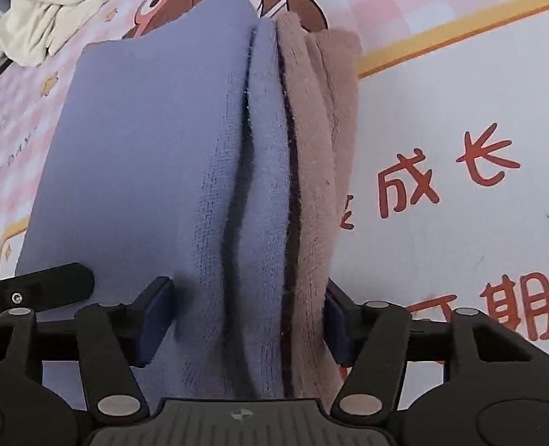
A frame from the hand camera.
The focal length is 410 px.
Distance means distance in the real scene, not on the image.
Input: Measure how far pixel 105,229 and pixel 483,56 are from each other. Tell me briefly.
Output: Roughly 19.0 cm in a straight line.
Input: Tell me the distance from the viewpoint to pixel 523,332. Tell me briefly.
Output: I'd say 12.7 cm.
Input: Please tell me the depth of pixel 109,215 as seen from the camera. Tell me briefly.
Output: It's about 16.7 cm away.
